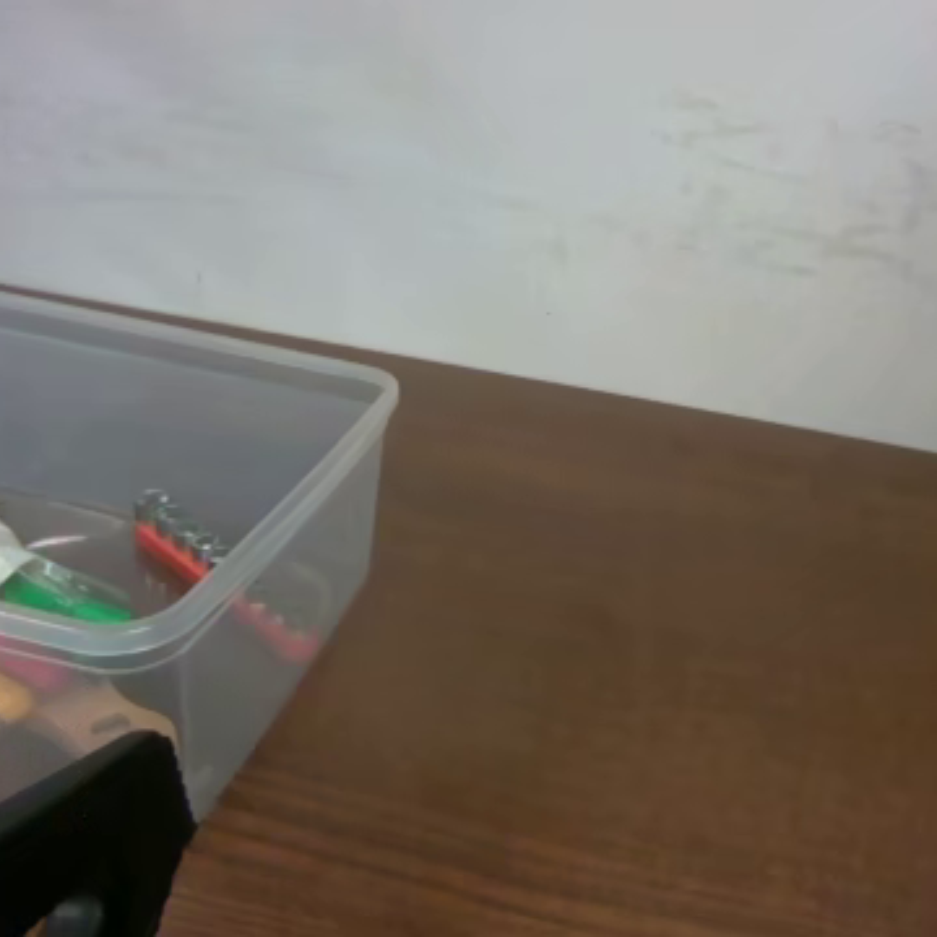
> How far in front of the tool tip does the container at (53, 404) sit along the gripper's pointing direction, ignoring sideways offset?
29.6 cm
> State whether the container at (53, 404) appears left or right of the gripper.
left
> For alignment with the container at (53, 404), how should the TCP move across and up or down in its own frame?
24.9 cm to the left and 6.6 cm down
